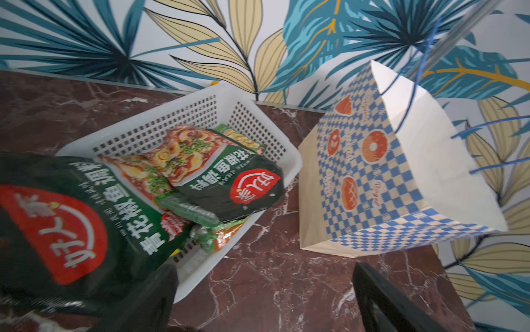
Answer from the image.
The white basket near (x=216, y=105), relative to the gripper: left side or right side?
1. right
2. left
2. left
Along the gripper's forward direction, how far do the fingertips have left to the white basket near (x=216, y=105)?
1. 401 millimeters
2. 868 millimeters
1. 401 millimeters
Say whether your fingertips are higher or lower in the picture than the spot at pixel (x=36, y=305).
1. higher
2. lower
1. higher
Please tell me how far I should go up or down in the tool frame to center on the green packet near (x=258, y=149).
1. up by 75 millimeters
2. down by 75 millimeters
2. down by 75 millimeters
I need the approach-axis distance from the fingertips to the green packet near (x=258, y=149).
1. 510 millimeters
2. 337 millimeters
2. 337 millimeters
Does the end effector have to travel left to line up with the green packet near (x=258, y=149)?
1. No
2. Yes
2. Yes
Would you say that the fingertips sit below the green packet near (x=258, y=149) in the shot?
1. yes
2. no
1. yes
